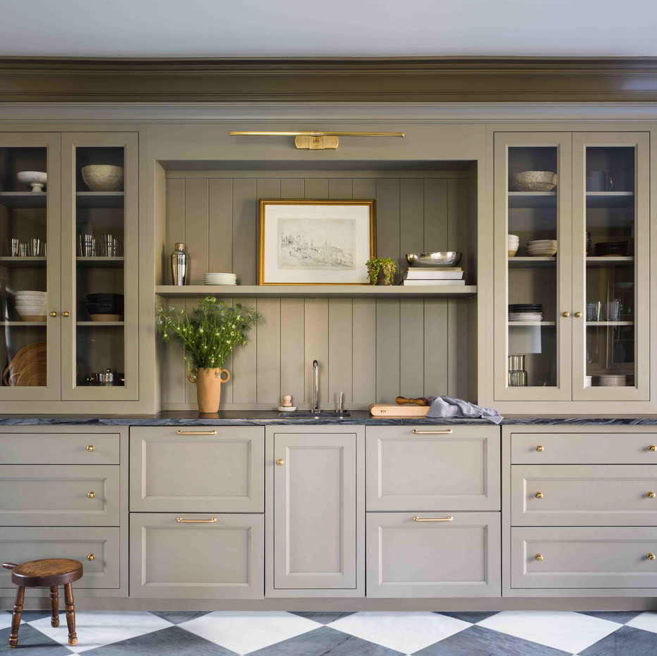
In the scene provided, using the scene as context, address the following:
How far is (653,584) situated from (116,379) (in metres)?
2.63

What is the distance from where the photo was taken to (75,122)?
3042 millimetres

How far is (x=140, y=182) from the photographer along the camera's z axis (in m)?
3.07

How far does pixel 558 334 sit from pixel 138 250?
2.05m

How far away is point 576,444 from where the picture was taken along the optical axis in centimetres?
290

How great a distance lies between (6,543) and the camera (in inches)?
112

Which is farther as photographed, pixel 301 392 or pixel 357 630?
pixel 301 392

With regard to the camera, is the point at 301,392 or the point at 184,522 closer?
the point at 184,522

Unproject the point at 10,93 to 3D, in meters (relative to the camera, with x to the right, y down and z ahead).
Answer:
(-1.52, -1.12, 3.04)

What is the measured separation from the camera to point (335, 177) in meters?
3.38

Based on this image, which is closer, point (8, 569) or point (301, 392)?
point (8, 569)

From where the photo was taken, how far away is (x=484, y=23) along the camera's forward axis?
2.70m

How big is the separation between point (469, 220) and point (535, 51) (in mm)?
820

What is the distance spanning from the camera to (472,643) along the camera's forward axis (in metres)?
2.58

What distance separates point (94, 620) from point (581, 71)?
334 centimetres

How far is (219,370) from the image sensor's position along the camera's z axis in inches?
124

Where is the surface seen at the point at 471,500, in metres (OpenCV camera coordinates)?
(0.64, 0.77, 2.88)

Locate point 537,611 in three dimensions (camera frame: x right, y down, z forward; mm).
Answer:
(946, 1286, 2907)

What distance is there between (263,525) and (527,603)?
4.10 feet

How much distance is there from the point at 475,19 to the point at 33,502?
9.29 ft

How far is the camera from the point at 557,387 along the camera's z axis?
3063 millimetres
